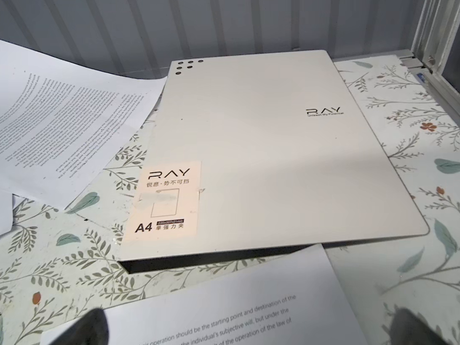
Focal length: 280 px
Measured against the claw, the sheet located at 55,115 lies left.
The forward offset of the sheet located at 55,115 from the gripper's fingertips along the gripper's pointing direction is 13 inches.
